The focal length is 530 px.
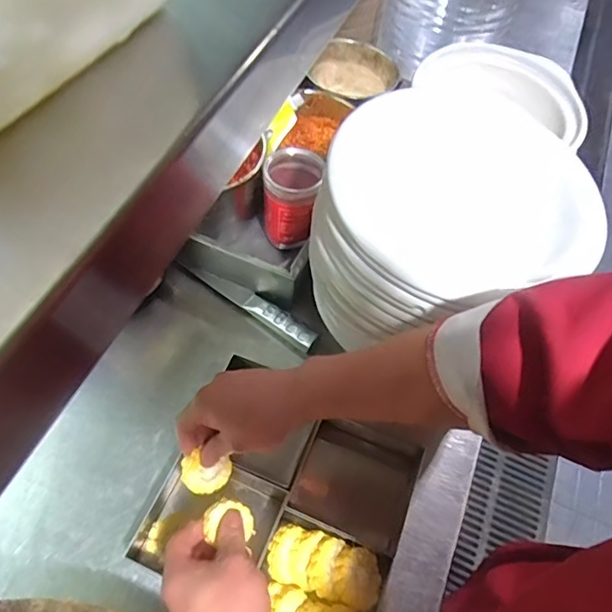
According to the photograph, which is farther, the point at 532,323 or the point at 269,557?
the point at 269,557

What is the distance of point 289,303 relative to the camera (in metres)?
0.726

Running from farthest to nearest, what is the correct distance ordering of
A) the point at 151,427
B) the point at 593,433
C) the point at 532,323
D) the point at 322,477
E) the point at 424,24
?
the point at 424,24, the point at 322,477, the point at 151,427, the point at 532,323, the point at 593,433

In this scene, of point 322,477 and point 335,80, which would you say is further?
point 335,80

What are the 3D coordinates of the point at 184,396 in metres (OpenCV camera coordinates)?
(-0.150, 0.111, 0.656)

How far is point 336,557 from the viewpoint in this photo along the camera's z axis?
1.710 feet

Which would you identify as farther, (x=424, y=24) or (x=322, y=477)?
(x=424, y=24)

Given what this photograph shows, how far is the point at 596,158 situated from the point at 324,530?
232.2 centimetres

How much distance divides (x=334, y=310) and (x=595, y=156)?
2.175 metres

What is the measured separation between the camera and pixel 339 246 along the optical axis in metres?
0.535

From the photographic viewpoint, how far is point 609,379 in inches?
12.33

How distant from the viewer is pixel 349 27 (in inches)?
39.48

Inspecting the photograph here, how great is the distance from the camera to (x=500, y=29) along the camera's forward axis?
892 millimetres

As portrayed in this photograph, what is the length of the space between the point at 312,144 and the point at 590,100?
2.085 m

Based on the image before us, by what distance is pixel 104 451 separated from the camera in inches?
23.98

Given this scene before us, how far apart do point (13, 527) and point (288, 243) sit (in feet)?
1.548

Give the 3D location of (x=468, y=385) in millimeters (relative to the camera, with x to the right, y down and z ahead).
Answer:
(123, 60, 402)

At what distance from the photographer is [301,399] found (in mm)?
453

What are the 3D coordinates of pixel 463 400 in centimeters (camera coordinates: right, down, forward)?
(12.0, 7.2, 40.5)

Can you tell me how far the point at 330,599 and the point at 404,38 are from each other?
2.793 feet

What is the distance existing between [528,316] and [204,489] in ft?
1.107

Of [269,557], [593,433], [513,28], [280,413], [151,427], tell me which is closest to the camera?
[593,433]

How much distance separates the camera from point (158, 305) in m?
0.721
